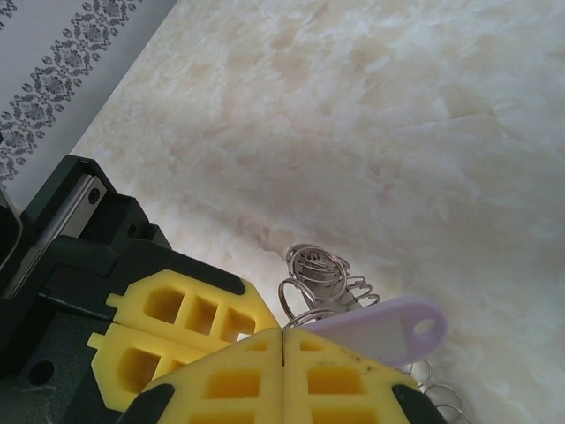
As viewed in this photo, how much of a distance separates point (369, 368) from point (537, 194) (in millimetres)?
230

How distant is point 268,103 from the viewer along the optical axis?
41.0cm

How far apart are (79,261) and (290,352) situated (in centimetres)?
6.7

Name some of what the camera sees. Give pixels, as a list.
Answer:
- keyring (320,267)

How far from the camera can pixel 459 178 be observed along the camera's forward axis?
0.866ft

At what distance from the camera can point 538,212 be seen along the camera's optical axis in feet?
0.752

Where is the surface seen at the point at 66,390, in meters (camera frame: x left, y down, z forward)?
(0.054, 0.044, 0.086)

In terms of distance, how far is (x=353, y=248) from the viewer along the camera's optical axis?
11.20 inches

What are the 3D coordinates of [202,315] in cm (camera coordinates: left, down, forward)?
(2.5, 3.1, 10.9)

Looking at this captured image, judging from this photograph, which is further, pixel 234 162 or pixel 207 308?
pixel 234 162

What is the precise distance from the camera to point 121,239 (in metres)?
0.136

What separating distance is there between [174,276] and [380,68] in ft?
1.052

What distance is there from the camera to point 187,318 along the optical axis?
0.337 feet

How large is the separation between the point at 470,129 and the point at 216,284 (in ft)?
0.834

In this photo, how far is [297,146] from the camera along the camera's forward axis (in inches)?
14.20

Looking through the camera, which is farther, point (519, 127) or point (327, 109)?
point (327, 109)

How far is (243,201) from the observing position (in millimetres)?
367

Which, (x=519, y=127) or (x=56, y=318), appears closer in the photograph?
(x=56, y=318)
